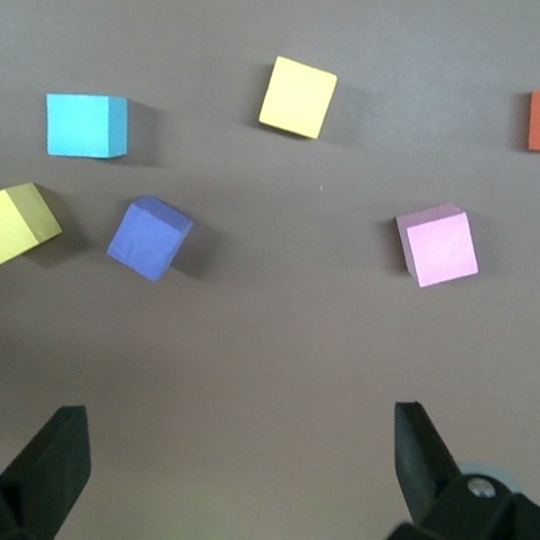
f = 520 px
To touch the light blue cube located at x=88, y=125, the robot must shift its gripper 16.9 centimetres to the left, 11.0 centimetres up and 35.5 centimetres forward.
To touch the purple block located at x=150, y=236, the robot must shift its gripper 11.3 centimetres to the left, 0.1 centimetres up and 36.1 centimetres forward.
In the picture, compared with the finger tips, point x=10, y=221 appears higher.
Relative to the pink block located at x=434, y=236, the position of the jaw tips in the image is lower.
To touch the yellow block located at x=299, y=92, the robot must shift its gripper 3.4 centimetres to the right, 13.9 centimetres up and 34.0 centimetres forward.
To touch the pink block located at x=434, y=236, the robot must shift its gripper 16.7 centimetres to the right, 0.3 centimetres up and 34.6 centimetres forward.
